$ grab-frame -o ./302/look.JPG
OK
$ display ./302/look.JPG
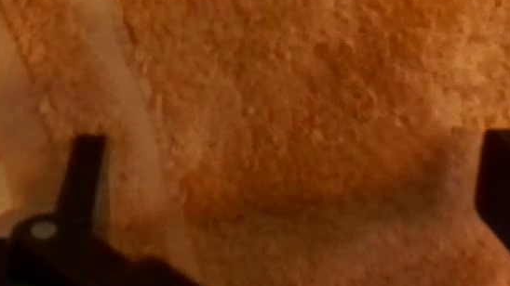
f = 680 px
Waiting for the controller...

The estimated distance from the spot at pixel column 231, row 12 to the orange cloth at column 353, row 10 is 0.031 m.
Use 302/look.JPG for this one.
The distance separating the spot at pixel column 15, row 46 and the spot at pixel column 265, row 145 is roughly 0.067 m.
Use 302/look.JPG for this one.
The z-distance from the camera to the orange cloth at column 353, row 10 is 0.171 m.
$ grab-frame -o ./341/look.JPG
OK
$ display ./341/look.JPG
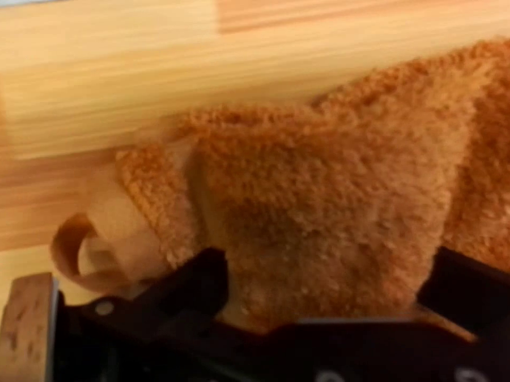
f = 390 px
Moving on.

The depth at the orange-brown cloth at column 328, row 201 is 0.121 m.
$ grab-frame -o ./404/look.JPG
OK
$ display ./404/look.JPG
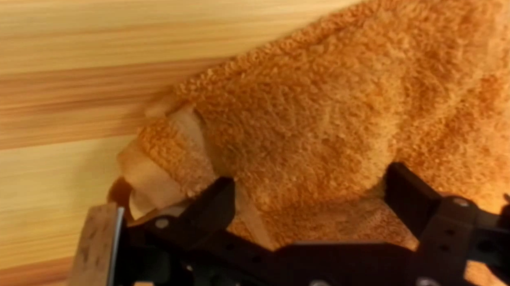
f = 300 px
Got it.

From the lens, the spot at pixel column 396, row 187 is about 0.141 m away.
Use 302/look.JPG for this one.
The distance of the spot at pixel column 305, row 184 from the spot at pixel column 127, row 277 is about 0.091 m.
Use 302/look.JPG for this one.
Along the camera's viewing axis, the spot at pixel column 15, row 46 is 0.157 m out.
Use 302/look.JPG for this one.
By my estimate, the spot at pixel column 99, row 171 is 0.140 m from the camera.
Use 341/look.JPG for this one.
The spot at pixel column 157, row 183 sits 0.124 m from the camera.
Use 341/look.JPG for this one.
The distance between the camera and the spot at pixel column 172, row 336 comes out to 0.085 m.
